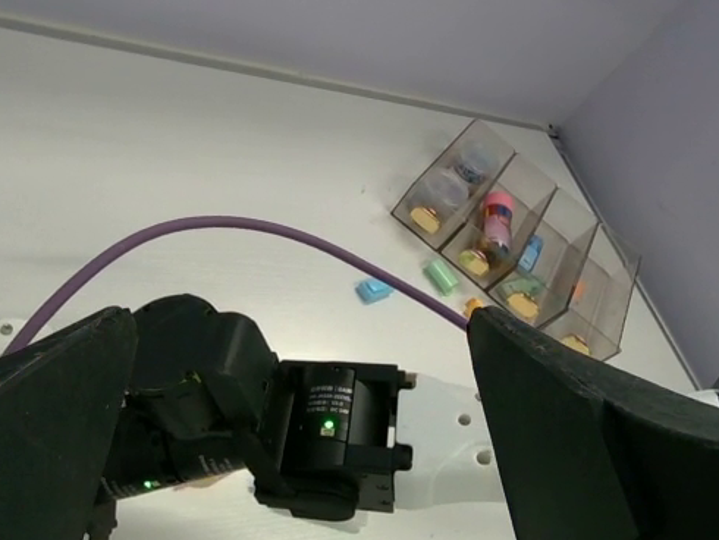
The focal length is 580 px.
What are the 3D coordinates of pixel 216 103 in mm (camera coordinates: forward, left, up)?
(704, 180, 209)

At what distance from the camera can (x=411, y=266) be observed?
0.709 meters

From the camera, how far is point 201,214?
0.604m

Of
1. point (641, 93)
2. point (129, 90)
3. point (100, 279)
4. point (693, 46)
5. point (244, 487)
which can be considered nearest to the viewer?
point (244, 487)

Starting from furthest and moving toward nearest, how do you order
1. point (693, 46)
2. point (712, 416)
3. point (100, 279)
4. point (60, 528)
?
point (693, 46), point (100, 279), point (60, 528), point (712, 416)

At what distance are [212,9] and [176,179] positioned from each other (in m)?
0.252

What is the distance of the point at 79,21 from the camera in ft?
2.205

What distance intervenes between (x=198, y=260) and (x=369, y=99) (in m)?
0.422

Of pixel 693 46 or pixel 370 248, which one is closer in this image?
pixel 370 248

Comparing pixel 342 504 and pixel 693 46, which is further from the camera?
pixel 693 46

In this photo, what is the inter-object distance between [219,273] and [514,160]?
0.497 meters

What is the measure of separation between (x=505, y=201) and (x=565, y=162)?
326 mm

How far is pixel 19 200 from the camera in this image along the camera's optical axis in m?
0.515

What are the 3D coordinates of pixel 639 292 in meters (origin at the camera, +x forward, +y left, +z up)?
(0.911, -0.430, -0.035)

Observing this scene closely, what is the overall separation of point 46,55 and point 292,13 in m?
0.311

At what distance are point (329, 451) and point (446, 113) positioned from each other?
2.459 feet

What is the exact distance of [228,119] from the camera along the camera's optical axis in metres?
0.700

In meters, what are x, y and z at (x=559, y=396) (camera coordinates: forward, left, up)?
(0.095, -0.032, -0.020)

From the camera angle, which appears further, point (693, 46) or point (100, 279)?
point (693, 46)

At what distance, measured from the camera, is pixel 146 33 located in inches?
27.98

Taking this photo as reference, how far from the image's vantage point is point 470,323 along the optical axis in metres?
0.152

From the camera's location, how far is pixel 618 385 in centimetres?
9.3

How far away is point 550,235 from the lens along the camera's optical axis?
884 mm
